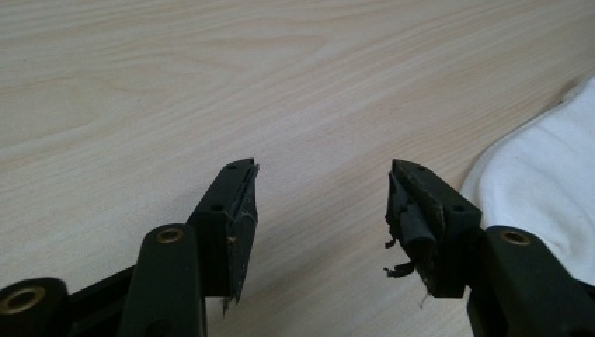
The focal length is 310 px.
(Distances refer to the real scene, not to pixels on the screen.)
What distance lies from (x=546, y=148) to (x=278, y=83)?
0.498 feet

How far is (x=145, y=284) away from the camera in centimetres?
5.2

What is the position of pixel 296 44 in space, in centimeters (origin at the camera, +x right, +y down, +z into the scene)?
(-0.1, -7.0, 17.2)

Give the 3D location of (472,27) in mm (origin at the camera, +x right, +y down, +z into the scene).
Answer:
(121, -98, 210)

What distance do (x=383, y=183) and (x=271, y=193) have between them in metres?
0.052

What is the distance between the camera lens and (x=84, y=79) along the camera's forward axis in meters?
0.138

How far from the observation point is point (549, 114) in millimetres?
179

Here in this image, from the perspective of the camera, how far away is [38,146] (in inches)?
4.76

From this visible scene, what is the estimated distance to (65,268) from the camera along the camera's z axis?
10.4 cm

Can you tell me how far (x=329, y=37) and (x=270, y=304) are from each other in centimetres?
14.7

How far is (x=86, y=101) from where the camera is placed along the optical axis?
0.134 meters

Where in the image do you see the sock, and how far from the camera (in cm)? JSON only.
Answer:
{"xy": [547, 183], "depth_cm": 15.6}

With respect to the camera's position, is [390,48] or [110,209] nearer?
[110,209]

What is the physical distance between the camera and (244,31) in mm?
170

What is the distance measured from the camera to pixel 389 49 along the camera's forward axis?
0.184 meters

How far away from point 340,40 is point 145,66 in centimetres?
10.8

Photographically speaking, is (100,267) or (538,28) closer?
(100,267)
